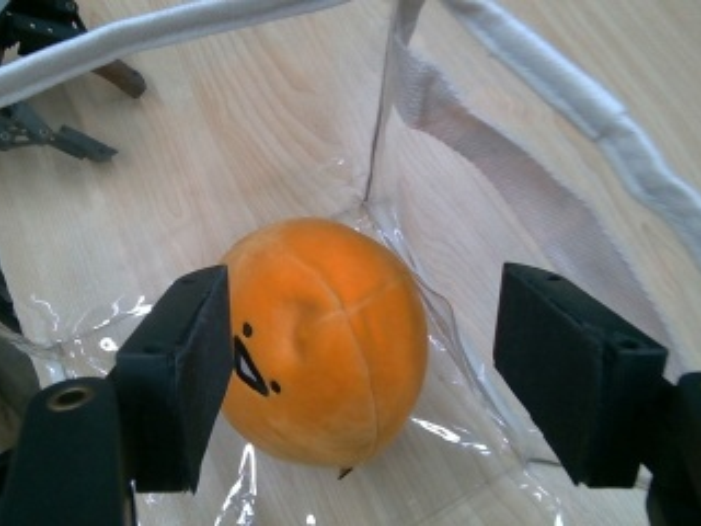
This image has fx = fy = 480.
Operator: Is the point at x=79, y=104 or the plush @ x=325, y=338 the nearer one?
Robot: plush @ x=325, y=338
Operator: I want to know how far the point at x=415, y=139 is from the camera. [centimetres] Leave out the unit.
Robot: 35.9
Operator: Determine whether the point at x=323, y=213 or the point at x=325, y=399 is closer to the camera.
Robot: point at x=325, y=399
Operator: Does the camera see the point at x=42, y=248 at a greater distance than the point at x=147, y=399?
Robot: Yep.
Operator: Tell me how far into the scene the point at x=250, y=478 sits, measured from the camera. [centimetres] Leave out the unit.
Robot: 28.7
